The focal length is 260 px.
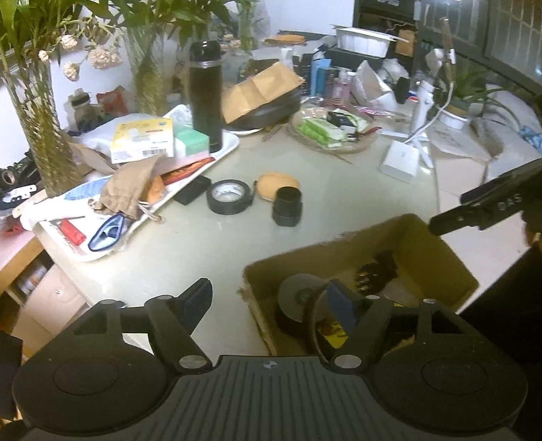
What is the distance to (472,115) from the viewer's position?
1.45 metres

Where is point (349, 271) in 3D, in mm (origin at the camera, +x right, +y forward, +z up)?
(102, 327, -66)

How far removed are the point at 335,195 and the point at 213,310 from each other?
29.5 centimetres

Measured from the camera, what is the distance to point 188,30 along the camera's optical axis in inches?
22.18

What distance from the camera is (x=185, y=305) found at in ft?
0.35

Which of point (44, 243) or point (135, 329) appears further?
point (44, 243)

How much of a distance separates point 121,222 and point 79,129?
613 mm

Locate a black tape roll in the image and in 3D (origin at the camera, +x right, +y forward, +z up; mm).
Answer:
[229, 196], at (-71, 446, 41)

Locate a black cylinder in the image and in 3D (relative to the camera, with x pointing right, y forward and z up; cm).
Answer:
[287,206], at (2.3, 36.9, 2.0)

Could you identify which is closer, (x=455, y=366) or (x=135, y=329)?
(x=455, y=366)

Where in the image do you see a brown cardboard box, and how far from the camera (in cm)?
(342, 240), 28.4 cm

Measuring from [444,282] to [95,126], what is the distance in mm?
908

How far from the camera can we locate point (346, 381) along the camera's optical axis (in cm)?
5.1

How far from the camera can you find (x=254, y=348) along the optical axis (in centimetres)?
25.7

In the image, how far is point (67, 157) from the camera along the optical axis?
1.219 feet

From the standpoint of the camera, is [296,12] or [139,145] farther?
[296,12]

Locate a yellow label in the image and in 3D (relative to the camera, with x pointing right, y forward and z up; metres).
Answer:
(335, 337), at (0.063, 0.232, -0.113)

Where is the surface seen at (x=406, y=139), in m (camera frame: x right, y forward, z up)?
(0.375, 0.635, 0.225)

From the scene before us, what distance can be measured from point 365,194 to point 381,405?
1.517 ft

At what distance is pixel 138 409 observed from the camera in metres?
0.04

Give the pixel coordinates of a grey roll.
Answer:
[298,293]

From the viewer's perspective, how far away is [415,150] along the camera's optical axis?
1.914ft
